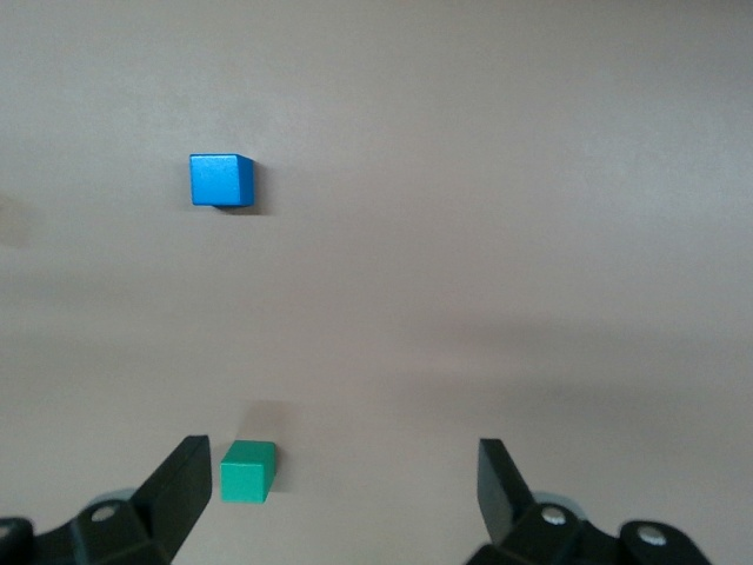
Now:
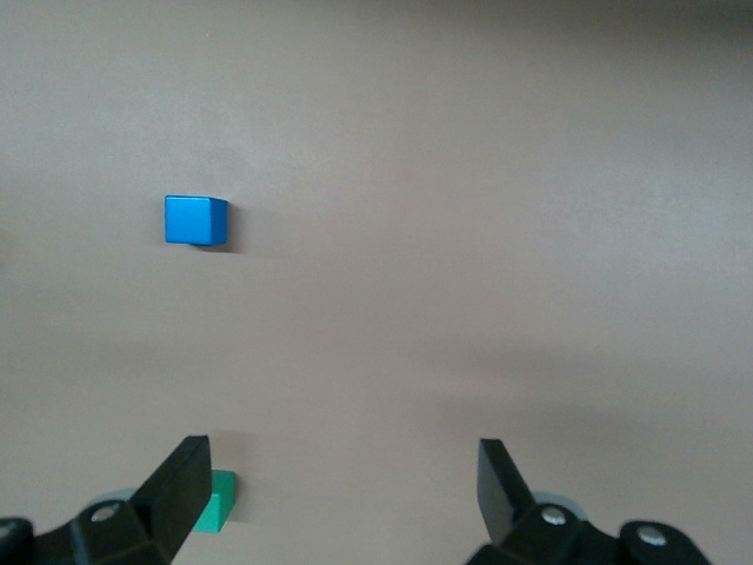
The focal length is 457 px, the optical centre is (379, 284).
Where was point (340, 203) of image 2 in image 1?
[372, 156]
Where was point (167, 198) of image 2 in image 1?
[192, 157]
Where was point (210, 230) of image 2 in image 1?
[238, 189]
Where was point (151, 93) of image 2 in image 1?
[165, 46]
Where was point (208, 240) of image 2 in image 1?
[238, 201]
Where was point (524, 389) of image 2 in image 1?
[569, 344]
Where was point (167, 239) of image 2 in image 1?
[194, 201]
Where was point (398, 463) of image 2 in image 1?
[441, 426]
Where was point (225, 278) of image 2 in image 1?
[254, 242]
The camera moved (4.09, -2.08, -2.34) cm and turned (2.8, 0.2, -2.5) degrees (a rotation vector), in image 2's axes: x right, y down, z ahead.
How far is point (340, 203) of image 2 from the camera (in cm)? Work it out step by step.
Same point in image 1: (372, 156)
Lens distortion: small
Without the rotation = (372, 156) rotated by (-2.8, -0.2, 2.5) degrees = (376, 180)
Shift in x = 376 - 340 = 36 px
Pixels from centre = 376 - 379 = -3 px
Depth = (focal length * move right - pixels from centre * move ahead) / shift = (457 * 4.09 - (-3) * (-2.34)) / 36 = (1869.13 - 7.02) / 36 = 1862.11 / 36 = 51.7 cm
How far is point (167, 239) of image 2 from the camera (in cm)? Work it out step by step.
Same point in image 1: (194, 201)
Lens distortion: small
Without the rotation = (194, 201) rotated by (-2.8, -0.2, 2.5) degrees = (197, 216)
Shift in x = 197 - 167 = 30 px
Pixels from centre = 197 - 379 = -182 px
Depth = (focal length * move right - pixels from centre * move ahead) / shift = (457 * 4.09 - (-182) * (-2.34)) / 30 = (1869.13 - 425.88) / 30 = 1443.25 / 30 = 48.1 cm
